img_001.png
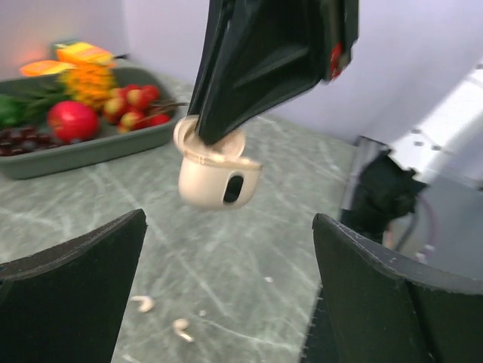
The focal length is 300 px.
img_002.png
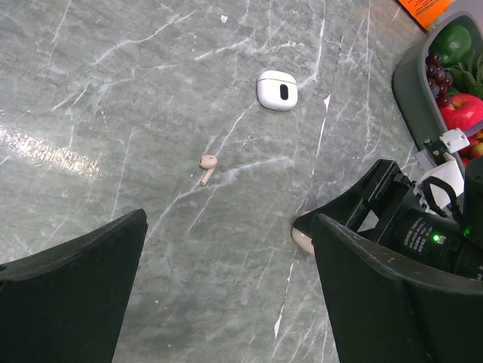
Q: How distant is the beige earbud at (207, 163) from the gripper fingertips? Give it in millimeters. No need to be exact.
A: 167 mm.
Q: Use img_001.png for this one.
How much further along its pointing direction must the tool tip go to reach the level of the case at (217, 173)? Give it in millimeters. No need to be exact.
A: 23 mm.
